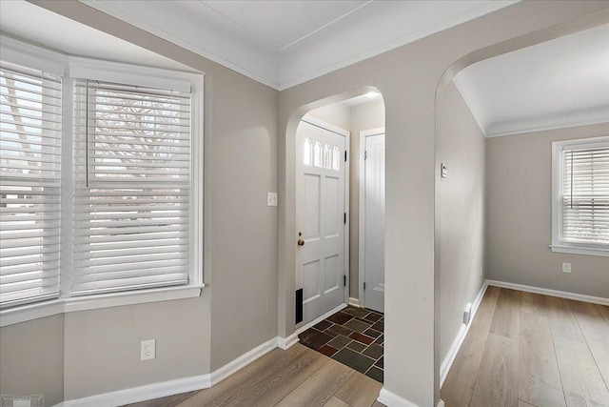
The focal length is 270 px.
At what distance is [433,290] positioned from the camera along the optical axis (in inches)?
60.4

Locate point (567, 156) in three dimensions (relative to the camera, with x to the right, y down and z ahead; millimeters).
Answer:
(3462, -614, 3535)

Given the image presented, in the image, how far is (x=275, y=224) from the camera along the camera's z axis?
2.33 m

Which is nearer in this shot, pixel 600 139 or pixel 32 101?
pixel 32 101

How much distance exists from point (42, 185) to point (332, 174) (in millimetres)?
2347

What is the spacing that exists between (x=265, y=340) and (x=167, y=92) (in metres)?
2.02

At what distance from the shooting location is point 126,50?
154 centimetres

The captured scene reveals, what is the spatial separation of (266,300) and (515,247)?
3782 mm

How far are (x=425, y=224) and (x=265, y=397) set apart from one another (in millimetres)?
1494

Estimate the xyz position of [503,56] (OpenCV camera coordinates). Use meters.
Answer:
(1.57, -1.15, 2.12)

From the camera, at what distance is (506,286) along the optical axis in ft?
13.1

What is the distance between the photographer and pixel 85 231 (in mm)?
1593

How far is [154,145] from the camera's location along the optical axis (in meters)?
1.72

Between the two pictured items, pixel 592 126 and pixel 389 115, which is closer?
pixel 389 115

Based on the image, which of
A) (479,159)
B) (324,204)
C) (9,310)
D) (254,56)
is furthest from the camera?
(479,159)

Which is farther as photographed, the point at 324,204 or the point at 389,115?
the point at 324,204

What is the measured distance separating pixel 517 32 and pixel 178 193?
2076 millimetres

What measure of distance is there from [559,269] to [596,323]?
95 centimetres

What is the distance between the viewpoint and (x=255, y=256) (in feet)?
7.11

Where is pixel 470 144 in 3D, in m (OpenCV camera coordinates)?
(1.83, -0.65, 2.97)

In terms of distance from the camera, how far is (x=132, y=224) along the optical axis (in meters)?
1.68

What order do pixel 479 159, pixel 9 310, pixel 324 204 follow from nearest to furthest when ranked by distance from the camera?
1. pixel 9 310
2. pixel 324 204
3. pixel 479 159

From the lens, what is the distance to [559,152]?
358 cm
